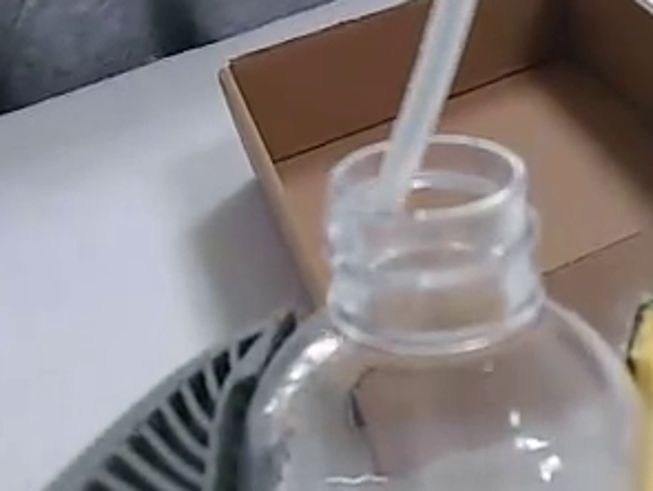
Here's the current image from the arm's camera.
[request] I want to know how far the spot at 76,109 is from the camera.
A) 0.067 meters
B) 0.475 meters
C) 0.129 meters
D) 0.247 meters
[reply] B
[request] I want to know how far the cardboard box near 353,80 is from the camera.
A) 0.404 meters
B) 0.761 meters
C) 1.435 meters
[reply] A
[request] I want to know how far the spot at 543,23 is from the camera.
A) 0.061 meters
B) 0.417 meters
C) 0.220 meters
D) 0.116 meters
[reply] B
